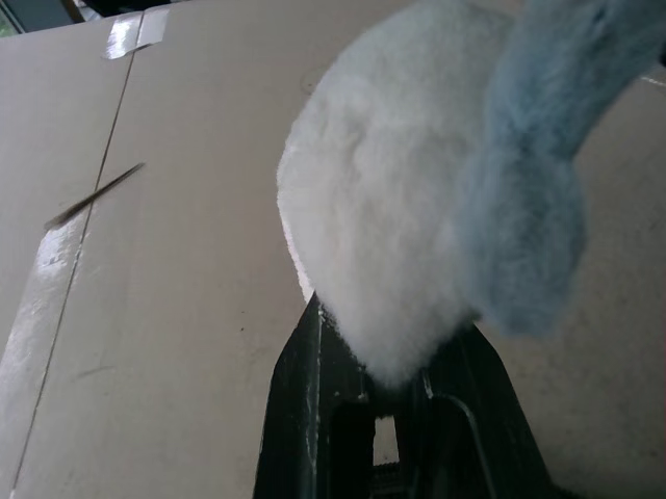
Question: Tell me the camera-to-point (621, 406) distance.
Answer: ~144 mm.

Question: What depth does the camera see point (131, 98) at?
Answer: ~323 mm.

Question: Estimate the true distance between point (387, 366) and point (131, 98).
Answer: ~342 mm.

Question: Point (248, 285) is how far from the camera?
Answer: ~197 mm.

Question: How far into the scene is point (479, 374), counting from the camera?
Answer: ~61 mm.

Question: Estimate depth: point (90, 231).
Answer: ~235 mm.

